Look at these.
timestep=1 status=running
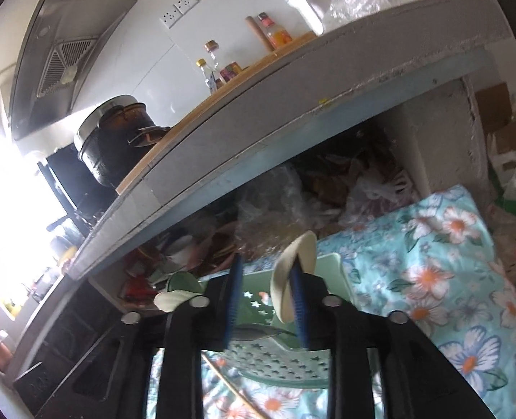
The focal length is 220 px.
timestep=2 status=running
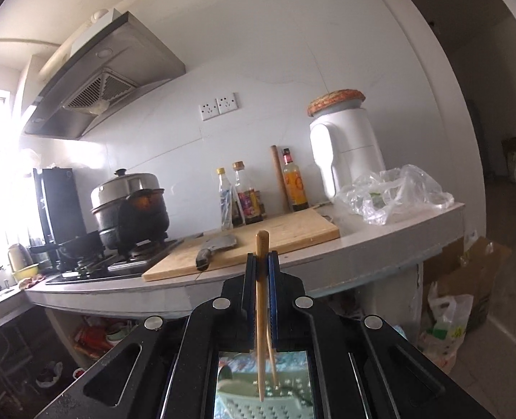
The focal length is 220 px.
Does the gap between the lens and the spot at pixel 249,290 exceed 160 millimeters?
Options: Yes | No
No
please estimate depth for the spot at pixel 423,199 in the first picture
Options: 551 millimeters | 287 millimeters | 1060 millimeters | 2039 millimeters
287 millimeters
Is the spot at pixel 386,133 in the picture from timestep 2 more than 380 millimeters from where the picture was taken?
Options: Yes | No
Yes
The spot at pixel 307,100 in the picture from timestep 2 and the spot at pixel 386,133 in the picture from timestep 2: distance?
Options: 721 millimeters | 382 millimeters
382 millimeters
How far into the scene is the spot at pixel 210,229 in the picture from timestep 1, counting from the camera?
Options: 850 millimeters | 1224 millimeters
850 millimeters
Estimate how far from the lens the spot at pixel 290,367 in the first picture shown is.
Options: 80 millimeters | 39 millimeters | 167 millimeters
167 millimeters
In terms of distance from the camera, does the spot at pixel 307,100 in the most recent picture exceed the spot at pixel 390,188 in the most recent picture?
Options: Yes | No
Yes
